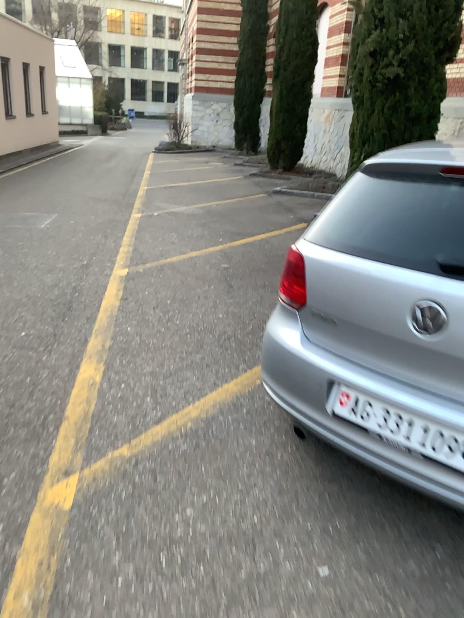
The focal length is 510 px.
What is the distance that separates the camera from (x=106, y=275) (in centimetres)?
482

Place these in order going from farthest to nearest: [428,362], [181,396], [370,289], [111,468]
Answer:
[181,396], [111,468], [370,289], [428,362]

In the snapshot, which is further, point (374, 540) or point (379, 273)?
point (374, 540)

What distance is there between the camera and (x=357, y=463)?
7.81ft

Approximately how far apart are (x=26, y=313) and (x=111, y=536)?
2404mm

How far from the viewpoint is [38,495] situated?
2088 millimetres

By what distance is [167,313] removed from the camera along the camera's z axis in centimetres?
402

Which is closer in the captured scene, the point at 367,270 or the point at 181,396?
the point at 367,270

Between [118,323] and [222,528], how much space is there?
2140mm

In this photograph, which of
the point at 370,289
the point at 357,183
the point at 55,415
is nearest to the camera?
the point at 370,289

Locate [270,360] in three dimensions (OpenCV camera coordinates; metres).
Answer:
(0.17, 0.24, 2.17)

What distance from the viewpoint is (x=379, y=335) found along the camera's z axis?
1.90 meters

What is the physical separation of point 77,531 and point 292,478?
0.91 meters

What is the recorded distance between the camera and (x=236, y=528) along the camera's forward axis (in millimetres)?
1955

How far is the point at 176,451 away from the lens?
242 cm

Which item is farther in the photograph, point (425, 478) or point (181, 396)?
point (181, 396)

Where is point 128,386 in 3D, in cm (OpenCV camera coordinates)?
(-59, 48, 296)

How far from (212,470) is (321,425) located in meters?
0.54

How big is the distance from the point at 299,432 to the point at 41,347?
71.4 inches

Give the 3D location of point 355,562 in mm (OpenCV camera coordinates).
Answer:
(438, 919, 1815)

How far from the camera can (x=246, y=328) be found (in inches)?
149

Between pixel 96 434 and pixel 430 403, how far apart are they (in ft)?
5.23

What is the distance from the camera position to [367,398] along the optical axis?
5.95ft
